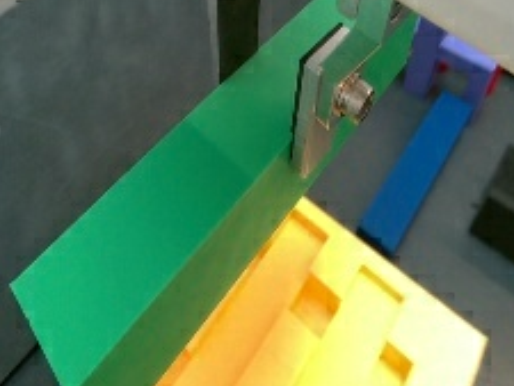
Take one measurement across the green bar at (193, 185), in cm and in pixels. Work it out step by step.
Real size: about 5.2 cm
Edges: (150, 152), (264, 240)
Size in pixels = sqrt((264 - 150)^2 + (240 - 152)^2) = 144 px
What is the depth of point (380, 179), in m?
0.419
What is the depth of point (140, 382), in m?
0.115
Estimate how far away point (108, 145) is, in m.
0.377
